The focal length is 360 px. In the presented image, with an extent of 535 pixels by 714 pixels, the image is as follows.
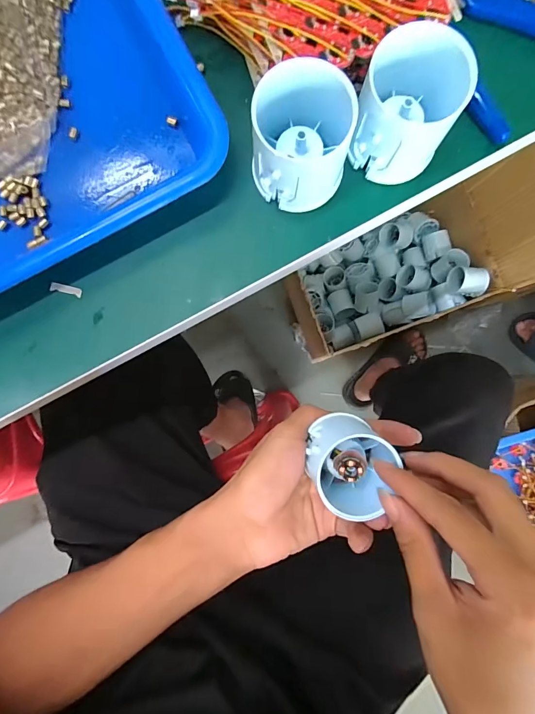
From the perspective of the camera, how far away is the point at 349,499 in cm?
24.5

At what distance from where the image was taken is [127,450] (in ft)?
1.262

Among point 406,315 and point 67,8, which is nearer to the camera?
point 67,8

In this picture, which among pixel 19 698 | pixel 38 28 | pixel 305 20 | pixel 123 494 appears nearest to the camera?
pixel 305 20

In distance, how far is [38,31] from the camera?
22.0cm

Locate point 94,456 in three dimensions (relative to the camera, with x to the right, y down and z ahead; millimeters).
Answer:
(-178, 102, 374)

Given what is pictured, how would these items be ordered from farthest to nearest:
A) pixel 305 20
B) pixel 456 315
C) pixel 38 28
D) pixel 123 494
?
pixel 456 315, pixel 123 494, pixel 38 28, pixel 305 20

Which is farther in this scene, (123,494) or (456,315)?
(456,315)

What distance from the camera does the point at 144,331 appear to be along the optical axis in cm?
22.3

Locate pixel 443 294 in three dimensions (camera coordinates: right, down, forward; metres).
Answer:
(0.355, -0.126, 0.736)

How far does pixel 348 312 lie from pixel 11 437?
2.292ft

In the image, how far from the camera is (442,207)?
2.509 feet

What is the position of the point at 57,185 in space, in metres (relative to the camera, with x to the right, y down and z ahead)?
(-0.129, -0.105, 0.223)

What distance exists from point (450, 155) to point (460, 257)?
0.574m

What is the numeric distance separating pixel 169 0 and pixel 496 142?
0.209 metres

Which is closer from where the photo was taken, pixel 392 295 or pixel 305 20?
pixel 305 20

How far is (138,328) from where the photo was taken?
223 millimetres

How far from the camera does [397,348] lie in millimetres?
908

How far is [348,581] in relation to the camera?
0.366m

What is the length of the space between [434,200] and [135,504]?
2.649 feet

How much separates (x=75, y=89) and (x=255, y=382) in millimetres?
771

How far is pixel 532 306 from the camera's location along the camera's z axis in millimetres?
923

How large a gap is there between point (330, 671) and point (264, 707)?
0.067 metres
